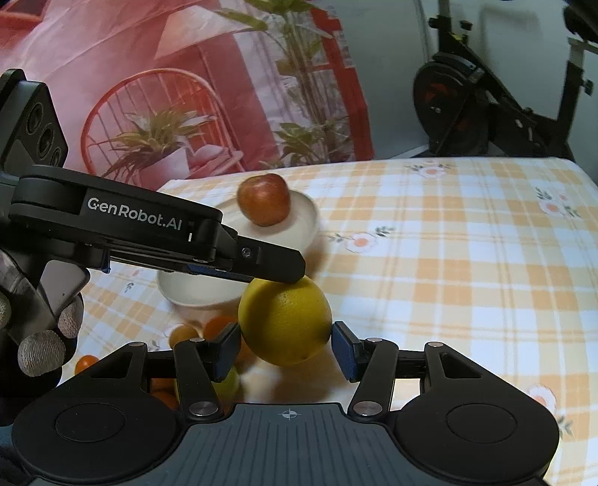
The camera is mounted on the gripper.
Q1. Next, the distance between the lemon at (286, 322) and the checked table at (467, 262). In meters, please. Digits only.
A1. 0.179

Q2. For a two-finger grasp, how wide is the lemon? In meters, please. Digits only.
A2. 0.047

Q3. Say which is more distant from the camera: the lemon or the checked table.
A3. checked table

